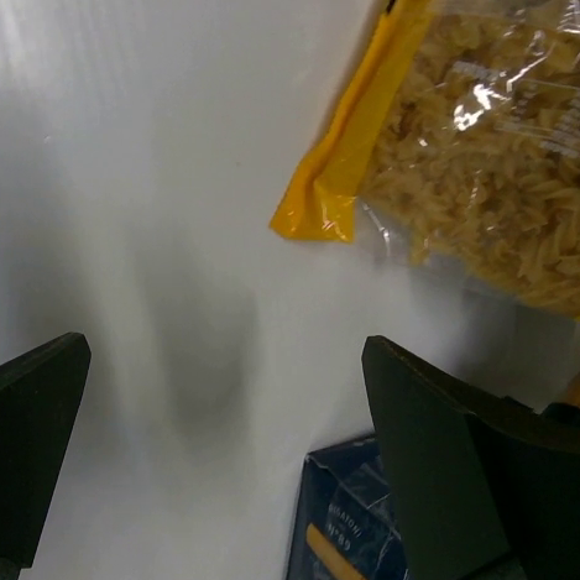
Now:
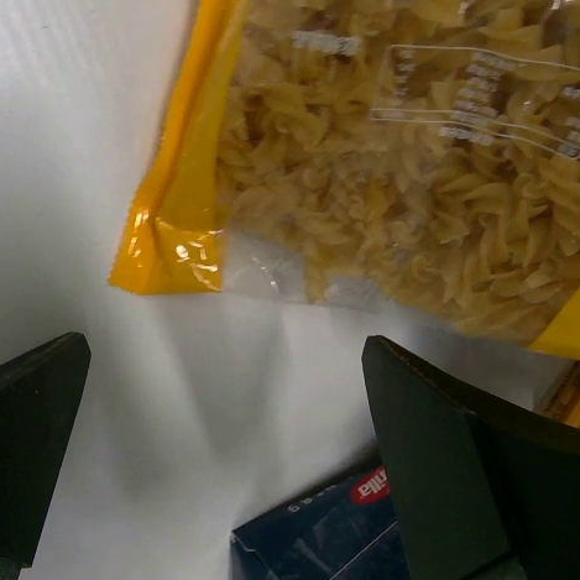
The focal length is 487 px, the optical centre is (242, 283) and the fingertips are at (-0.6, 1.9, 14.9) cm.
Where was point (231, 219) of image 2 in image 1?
[367, 192]
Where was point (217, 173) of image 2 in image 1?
[371, 154]
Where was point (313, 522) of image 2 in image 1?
[375, 454]
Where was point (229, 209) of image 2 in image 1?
[369, 183]
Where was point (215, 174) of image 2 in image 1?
[371, 154]
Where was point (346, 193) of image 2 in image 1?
[457, 184]
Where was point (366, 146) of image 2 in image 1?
[483, 149]
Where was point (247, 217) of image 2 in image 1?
[380, 192]
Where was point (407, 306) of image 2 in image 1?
[483, 280]
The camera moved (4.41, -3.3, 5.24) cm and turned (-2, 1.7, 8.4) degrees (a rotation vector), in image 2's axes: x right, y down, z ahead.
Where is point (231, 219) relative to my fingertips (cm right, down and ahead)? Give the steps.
Match in image 1: (367, 192)
Lens distortion: small
Without the rotation = (367, 192) rotated by (2, -1.7, -8.4) degrees = (337, 159)
Shift in x = 337 - 231 = 106 px
Pixels from centre = 337 - 242 = 95 px
Depth = (focal length × move right - pixels from centre × move ahead) / shift = (487 × 4.41 - 95 × 5.24) / 106 = (2147.67 - 497.8) / 106 = 1649.87 / 106 = 15.6 cm
Right of the camera = (x - centre x) × depth / focal length = (231 - 242) × 15.6 / 487 = -0.4 cm
Down from the camera = (y - centre y) × depth / focal length = (219 - 283) × 15.6 / 487 = -2.1 cm
From the fingertips = (right, down, depth) - fingertips = (-0.4, -2.1, 15.6) - (-0.6, 1.9, 14.9) = (0.2, -4.0, 0.7) cm
Is that point where the fingertips would close? no
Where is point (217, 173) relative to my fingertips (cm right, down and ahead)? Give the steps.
Match in image 1: (371, 154)
Lens distortion: small
Without the rotation = (371, 154) rotated by (2, -1.7, -8.4) degrees = (335, 120)
Shift in x = 335 - 217 = 118 px
Pixels from centre = 335 - 242 = 93 px
Depth = (focal length × move right - pixels from centre × move ahead) / shift = (487 × 4.41 - 93 × 5.24) / 118 = (2147.67 - 487.32) / 118 = 1660.35 / 118 = 14.1 cm
Right of the camera = (x - centre x) × depth / focal length = (217 - 242) × 14.1 / 487 = -0.7 cm
Down from the camera = (y - centre y) × depth / focal length = (173 - 283) × 14.1 / 487 = -3.2 cm
From the fingertips = (right, down, depth) - fingertips = (-0.7, -3.2, 14.1) - (-0.6, 1.9, 14.9) = (-0.1, -5.1, -0.8) cm
Is that point where the fingertips would close? no
